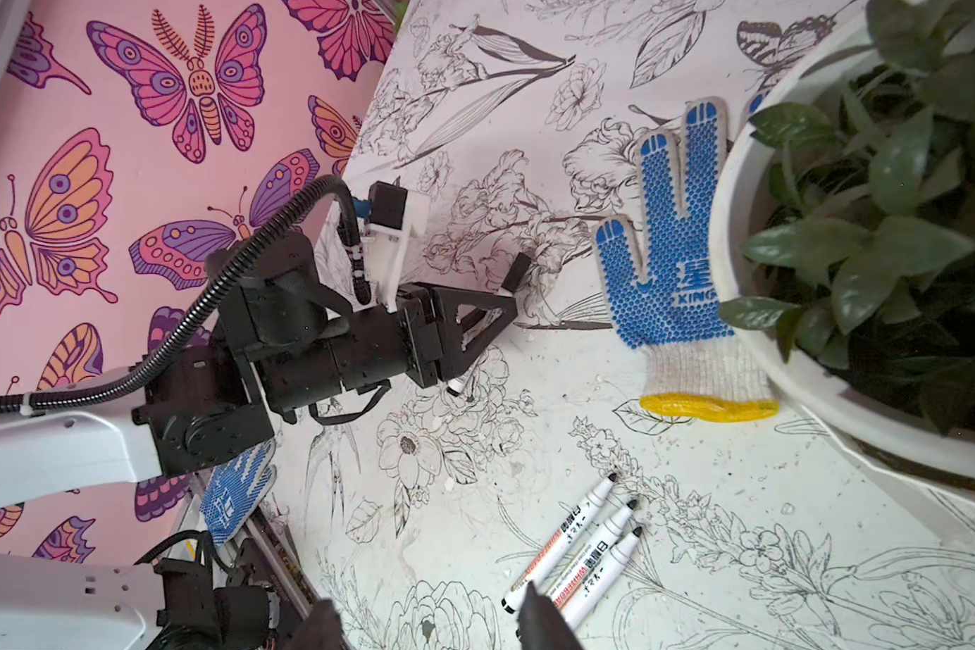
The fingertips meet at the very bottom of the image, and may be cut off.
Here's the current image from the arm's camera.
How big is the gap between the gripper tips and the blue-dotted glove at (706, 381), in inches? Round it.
Around 11 in.
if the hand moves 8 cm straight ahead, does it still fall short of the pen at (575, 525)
Yes.
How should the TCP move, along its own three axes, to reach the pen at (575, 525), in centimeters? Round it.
Right by 11 cm / down by 16 cm / forward by 18 cm.
